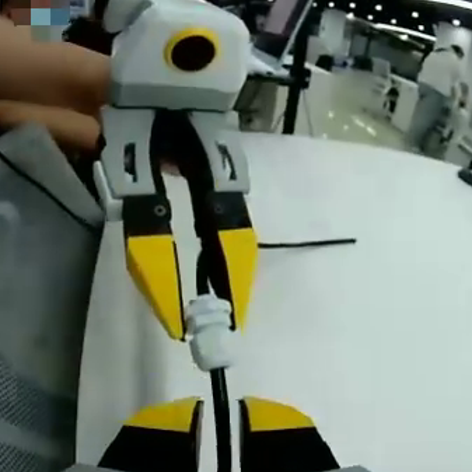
How wide does the hand have to open to take the gland @ column 210, row 327? -> 19 mm
Estimate the physical length of the gland @ column 210, row 327 from the picture. -> 32 mm
Find the depth of the gland @ column 210, row 327. -> 124 mm
